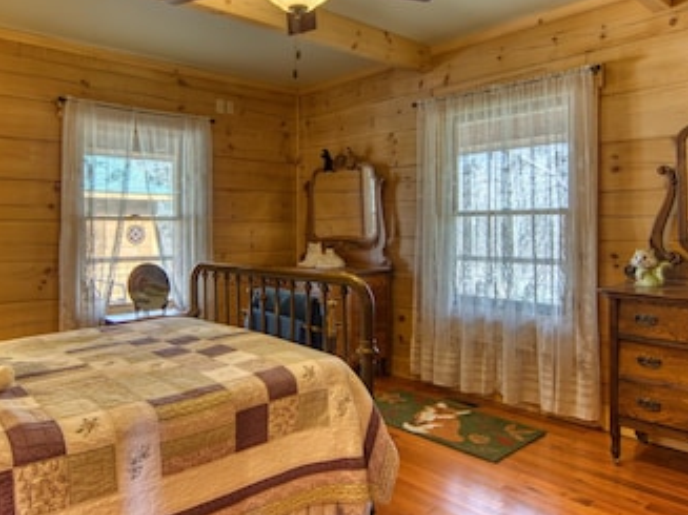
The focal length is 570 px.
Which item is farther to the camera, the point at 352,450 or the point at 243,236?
the point at 243,236

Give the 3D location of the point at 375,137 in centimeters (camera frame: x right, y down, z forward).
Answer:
(21, -94, 443)

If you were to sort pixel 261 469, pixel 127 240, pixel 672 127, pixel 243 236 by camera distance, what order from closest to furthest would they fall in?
pixel 261 469
pixel 672 127
pixel 127 240
pixel 243 236

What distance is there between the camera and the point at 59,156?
3.45 metres

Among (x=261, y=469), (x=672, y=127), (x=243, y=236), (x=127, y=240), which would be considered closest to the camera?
(x=261, y=469)

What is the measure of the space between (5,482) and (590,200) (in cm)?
306

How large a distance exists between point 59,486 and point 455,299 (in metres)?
2.92

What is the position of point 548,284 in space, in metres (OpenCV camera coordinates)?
(1.15, 0.14, 3.50)

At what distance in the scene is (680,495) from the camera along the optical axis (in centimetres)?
270

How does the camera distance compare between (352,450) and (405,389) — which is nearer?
(352,450)

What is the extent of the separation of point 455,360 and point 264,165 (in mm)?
2166

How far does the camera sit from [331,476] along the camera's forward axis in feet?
6.40

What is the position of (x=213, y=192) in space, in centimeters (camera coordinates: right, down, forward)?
(-105, -52, 432)

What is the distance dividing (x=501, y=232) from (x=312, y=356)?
1971mm

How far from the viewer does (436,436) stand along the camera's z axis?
323cm

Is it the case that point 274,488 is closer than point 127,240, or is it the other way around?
point 274,488

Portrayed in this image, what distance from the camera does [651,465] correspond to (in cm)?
298

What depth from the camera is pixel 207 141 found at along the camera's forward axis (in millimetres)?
4151

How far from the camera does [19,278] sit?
10.9 feet

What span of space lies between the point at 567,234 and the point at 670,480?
4.21 feet

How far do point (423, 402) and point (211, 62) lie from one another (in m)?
2.79

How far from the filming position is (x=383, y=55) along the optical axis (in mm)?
3608

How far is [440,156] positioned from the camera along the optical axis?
3884 millimetres
